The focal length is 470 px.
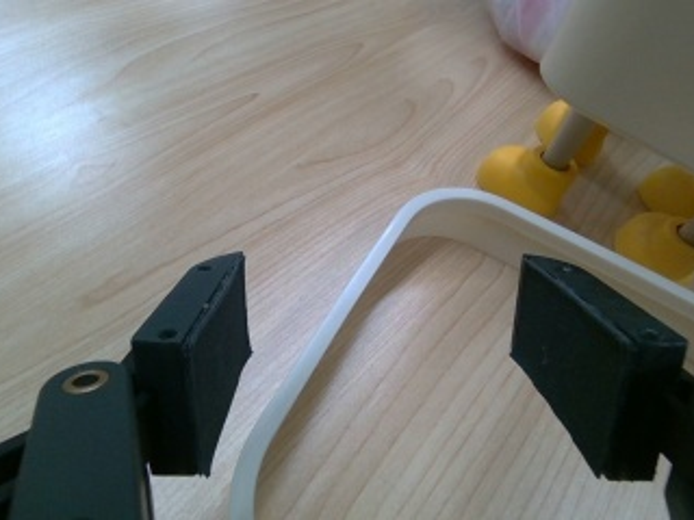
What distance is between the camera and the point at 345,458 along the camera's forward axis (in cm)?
15.7

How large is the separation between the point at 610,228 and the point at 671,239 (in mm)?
38

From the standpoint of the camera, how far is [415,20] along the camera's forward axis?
1.165 feet

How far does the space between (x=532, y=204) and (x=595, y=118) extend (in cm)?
6.5

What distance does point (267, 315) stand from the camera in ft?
0.602

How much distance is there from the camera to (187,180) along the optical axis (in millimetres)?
217

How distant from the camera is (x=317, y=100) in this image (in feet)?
0.890

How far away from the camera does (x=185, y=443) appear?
0.071 metres

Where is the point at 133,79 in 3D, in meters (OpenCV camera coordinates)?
(-0.117, -0.099, 0.253)

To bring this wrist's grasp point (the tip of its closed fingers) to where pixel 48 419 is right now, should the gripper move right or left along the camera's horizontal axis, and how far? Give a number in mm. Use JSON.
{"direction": "left", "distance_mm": 47}

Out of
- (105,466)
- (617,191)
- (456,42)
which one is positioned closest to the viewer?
(105,466)

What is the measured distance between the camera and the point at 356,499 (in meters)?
0.150

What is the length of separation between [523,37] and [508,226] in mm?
190

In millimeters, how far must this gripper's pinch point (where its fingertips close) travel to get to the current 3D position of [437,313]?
93

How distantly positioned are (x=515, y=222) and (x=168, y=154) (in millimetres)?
163

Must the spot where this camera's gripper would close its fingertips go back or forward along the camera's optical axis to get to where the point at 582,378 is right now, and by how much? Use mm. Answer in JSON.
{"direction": "back", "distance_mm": 33}

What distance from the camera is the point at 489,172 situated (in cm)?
24.7

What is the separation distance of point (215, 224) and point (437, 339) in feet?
0.348

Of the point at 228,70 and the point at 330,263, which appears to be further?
the point at 228,70

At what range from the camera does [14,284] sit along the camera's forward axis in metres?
0.171

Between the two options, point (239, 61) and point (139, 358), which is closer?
point (139, 358)

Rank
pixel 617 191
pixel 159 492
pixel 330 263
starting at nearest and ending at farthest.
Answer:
pixel 159 492, pixel 330 263, pixel 617 191

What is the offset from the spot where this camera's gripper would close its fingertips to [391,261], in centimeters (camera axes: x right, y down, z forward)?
(1.1, -0.6, 9.8)

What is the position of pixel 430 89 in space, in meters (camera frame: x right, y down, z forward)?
(0.053, -0.109, 0.301)

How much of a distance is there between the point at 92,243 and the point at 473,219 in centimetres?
16.1

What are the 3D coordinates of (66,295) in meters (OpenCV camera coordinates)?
(-0.105, 0.013, 0.172)

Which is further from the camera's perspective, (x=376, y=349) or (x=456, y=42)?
(x=456, y=42)
